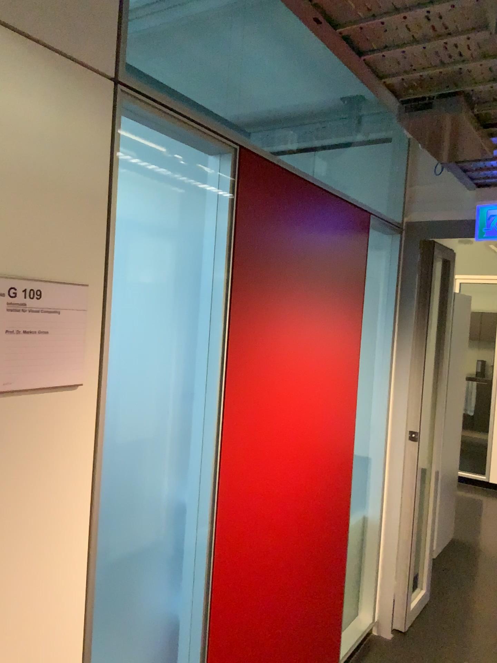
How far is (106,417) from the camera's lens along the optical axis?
1.35 m

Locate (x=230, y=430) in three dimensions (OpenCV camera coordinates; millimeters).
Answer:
(-52, 321, 1678)

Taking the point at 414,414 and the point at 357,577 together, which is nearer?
the point at 357,577

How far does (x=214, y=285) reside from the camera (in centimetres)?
160

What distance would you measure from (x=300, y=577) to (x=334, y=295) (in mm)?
1106

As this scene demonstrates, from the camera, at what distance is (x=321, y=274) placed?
2.10 metres

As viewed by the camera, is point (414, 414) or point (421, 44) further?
point (414, 414)

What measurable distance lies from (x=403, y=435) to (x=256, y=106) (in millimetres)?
2140

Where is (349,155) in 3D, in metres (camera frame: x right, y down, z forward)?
(0.55, -0.92, 3.00)

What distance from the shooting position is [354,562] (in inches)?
108

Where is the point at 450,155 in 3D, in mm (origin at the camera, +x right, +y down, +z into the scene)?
(670, -557, 1825)

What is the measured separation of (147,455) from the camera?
1.50m

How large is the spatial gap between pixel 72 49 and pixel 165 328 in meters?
0.73

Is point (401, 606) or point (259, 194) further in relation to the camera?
point (401, 606)

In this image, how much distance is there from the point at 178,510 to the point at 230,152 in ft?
3.47

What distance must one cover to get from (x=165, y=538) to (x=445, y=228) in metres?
2.04

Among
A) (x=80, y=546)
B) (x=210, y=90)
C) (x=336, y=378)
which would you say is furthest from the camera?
(x=210, y=90)

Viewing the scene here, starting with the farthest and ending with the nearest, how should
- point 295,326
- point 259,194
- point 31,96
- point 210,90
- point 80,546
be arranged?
point 210,90 > point 295,326 > point 259,194 > point 80,546 > point 31,96

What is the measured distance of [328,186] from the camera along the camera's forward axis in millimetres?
3029

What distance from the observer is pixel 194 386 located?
1609 mm

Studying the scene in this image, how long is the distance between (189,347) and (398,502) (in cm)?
185

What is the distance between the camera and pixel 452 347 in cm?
395

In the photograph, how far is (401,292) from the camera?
287cm
